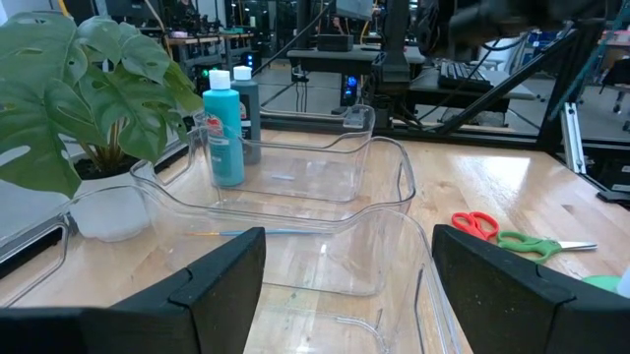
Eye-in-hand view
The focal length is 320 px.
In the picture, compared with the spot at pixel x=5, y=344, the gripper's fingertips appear higher.
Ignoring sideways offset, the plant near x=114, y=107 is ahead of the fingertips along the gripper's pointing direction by 7 inches.
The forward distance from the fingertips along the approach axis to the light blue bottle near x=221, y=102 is 14 inches.
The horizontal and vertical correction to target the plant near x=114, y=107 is 7 inches left and 1 inch up.
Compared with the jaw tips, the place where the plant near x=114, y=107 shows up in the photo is higher.
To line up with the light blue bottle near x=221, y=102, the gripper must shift left.
